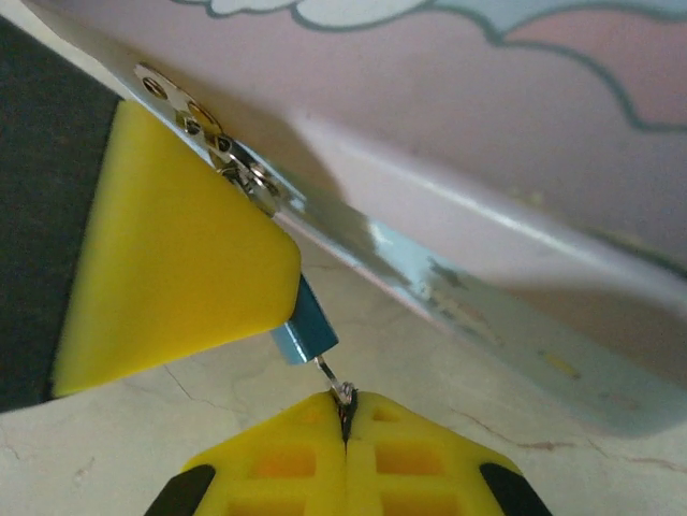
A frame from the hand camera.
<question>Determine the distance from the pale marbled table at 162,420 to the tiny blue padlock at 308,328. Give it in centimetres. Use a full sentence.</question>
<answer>The direct distance between the pale marbled table at 162,420 and the tiny blue padlock at 308,328 works out to 10 cm.</answer>
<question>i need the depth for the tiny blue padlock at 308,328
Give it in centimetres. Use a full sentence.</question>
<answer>In camera coordinates, the tiny blue padlock at 308,328 has a depth of 8 cm.</answer>
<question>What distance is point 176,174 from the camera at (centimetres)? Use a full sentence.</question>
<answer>In this image, the depth of point 176,174 is roughly 5 cm.</answer>
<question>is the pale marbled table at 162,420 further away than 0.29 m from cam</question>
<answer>nope</answer>
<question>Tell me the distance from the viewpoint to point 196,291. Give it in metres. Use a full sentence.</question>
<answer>The distance from the camera to point 196,291 is 0.06 m.</answer>
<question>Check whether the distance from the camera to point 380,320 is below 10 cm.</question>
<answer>nope</answer>
